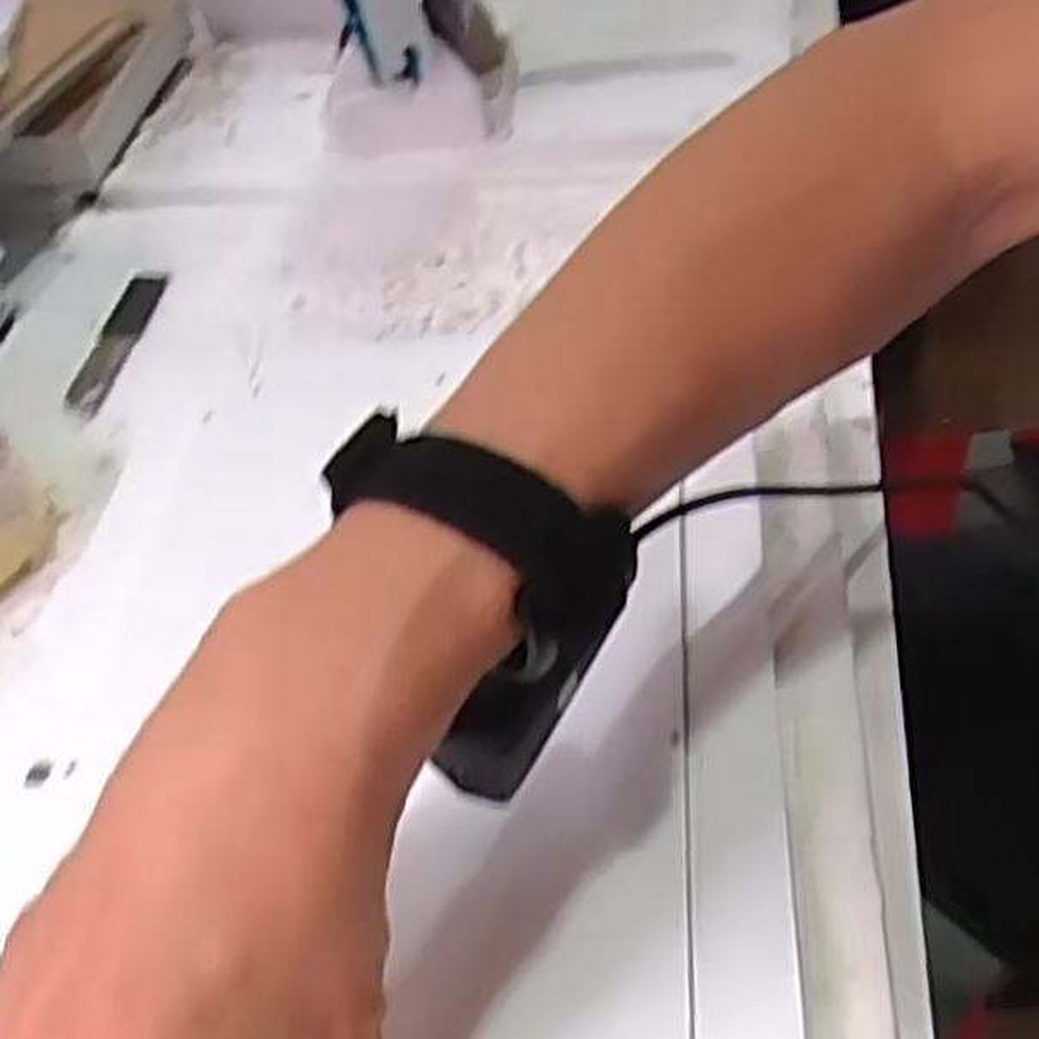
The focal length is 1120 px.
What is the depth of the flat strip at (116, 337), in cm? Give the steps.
Endpoints: (157, 272), (75, 413)
Real size ≈ 7.7 cm
Size in pixels = sqrt((157 - 75)^2 + (413 - 272)^2) = 163 px
Distance = focal length * real size / size in pixels = 1120 * 7.7 / 163 = 52.9 cm
